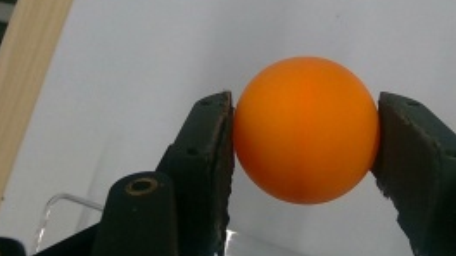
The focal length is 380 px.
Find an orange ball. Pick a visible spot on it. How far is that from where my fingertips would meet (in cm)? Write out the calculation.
Where the fingertips would meet: pixel (304, 123), depth ≈ 11.4 cm
Orange ball: pixel (306, 125), depth ≈ 8.1 cm
Ahead = object depth - fingertip depth = 8.1 - 11.4 = -3.3 cm
Right of the fingertips ≈ -0.2 cm
Down from the fingertips ≈ -0.2 cm
Total distance = √(ahead² + right² + down²) = √((-3.3)² + (-0.2)² + (-0.2)²) = 3.3 cm
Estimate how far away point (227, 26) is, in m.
0.305
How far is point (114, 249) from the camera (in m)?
0.051
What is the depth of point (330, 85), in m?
0.087
